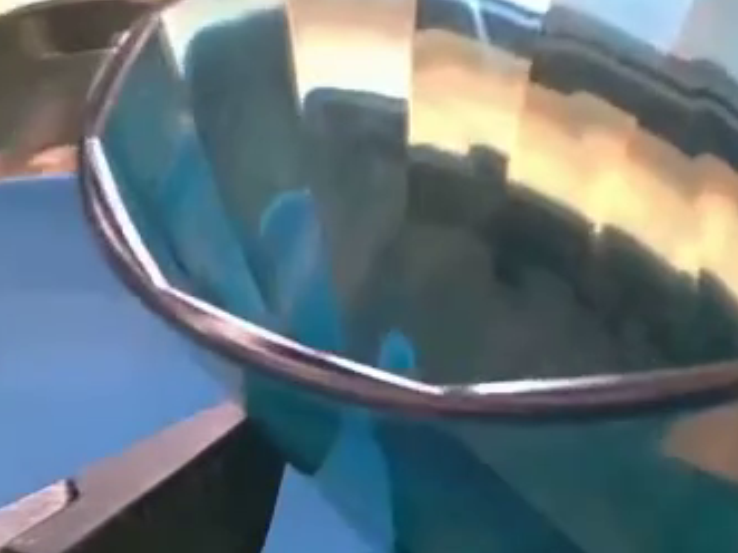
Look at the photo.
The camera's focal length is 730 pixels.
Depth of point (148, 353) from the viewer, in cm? Roughly 24.6 centimetres
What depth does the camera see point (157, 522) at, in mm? Roughly 77 millimetres
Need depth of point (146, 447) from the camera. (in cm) Roughly 8.7 centimetres
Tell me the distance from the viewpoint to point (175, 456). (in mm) Roughly 84 millimetres
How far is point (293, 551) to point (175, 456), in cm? Roughly 11.9 centimetres
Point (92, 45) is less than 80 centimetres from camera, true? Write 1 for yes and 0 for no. 1
